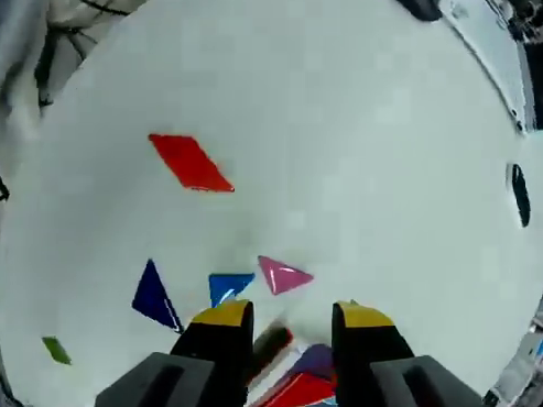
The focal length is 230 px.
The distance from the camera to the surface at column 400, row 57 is 6 in.
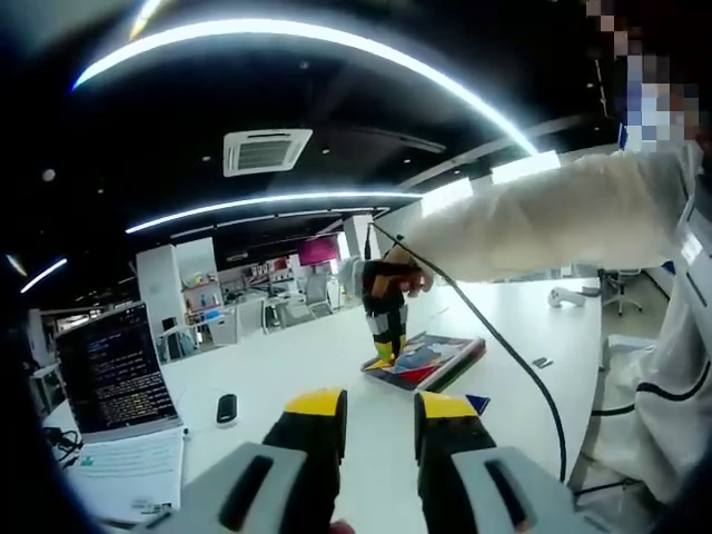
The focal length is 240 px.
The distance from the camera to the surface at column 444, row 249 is 11 in.
